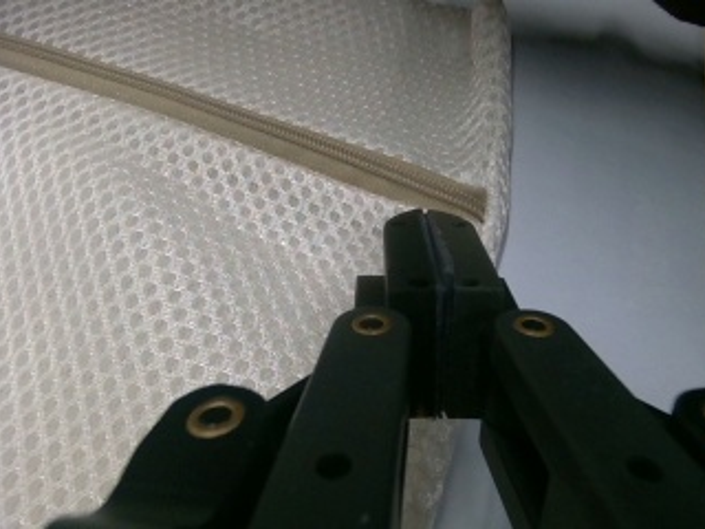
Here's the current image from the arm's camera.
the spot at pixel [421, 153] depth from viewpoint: 12.5 centimeters
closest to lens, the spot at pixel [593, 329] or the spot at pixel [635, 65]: the spot at pixel [593, 329]
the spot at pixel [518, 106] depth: 14.1 centimeters
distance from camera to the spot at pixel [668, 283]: 11.4 centimeters
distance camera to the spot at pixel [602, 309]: 11.0 centimeters
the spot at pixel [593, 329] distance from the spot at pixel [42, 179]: 13.6 centimeters
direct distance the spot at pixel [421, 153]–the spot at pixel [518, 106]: 4.1 centimeters
